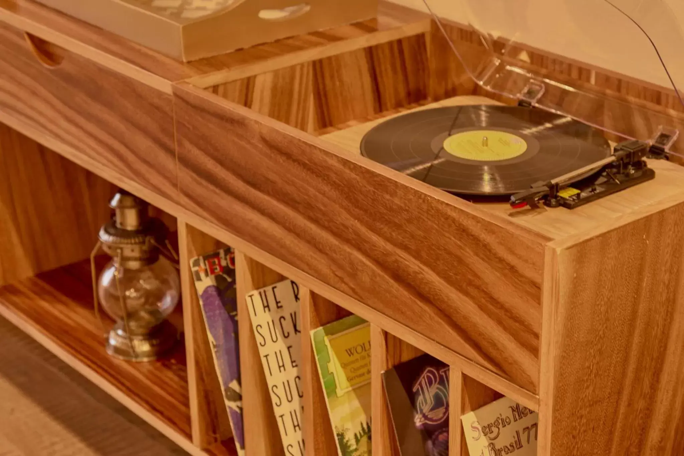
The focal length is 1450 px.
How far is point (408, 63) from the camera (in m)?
1.970
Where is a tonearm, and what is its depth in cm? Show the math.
Location: (603, 177)
Edge pixels: (514, 207), (676, 139)
Size in pixels = √((676 − 514)² + (207 − 139)²) = 176 px
Actual size ≈ 19.5 cm
Distance from the camera = focal length × actual size ÷ size in pixels = 1450 × 19.5 ÷ 176 = 160.7 cm
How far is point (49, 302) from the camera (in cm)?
237.5
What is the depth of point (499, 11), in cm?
183.6
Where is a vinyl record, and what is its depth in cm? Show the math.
Location: (484, 146)
Edge pixels: (361, 146), (609, 148)
Size in pixels = √((609 − 361)² + (148 − 146)²) = 248 px
Actual size ≈ 29.8 cm
Distance from the camera = focal length × actual size ÷ size in pixels = 1450 × 29.8 ÷ 248 = 174.2 cm
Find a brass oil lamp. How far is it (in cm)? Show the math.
Location: (137, 282)
Edge pixels: (129, 193), (142, 359)
Size in pixels = √((142 − 129)² + (359 − 193)²) = 167 px
Actual size ≈ 25.5 cm
Distance from the camera = focal length × actual size ÷ size in pixels = 1450 × 25.5 ÷ 167 = 221.4 cm
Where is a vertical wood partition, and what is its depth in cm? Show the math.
Location: (200, 347)
Edge pixels: (184, 222), (208, 446)
Size in pixels = √((208 − 184)² + (446 − 222)²) = 225 px
Actual size ≈ 30.6 cm
Distance from the camera = focal length × actual size ÷ size in pixels = 1450 × 30.6 ÷ 225 = 197.2 cm
